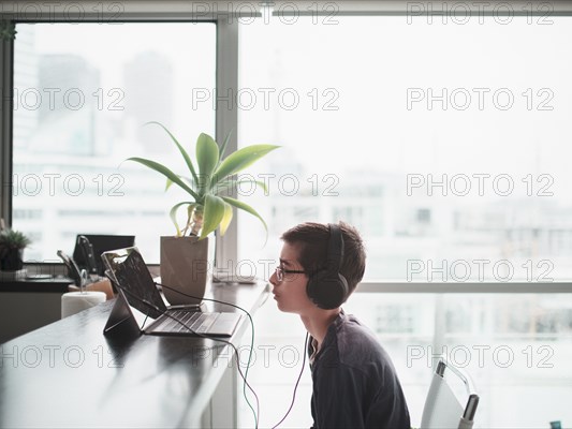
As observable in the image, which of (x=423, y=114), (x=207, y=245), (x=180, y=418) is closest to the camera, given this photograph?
(x=180, y=418)

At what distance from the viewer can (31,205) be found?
290cm

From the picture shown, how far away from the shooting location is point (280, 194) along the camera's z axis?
9.37 ft

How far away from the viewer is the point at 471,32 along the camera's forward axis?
284 centimetres

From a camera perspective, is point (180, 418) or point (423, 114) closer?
point (180, 418)

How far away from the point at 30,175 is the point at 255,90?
1224mm

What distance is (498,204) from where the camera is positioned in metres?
2.83

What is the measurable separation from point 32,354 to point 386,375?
2.59 feet

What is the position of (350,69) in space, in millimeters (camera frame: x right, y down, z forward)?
(328, -740, 2863)

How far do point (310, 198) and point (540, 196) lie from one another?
3.82 ft

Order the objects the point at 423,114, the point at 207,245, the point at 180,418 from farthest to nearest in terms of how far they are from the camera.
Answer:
the point at 423,114, the point at 207,245, the point at 180,418

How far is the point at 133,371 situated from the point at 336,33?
217 cm

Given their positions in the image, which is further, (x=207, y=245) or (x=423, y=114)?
(x=423, y=114)

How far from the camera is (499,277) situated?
282cm

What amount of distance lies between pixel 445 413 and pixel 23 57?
105 inches

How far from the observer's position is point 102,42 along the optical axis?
2.88 m

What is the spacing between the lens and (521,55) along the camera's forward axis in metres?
2.85

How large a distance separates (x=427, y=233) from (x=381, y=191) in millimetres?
317

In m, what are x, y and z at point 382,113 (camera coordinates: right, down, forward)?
(0.49, -0.52, 2.86)

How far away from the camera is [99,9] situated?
9.10ft

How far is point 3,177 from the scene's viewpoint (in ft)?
9.48

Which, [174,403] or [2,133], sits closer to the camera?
[174,403]

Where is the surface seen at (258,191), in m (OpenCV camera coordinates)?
(-0.14, -0.12, 2.85)
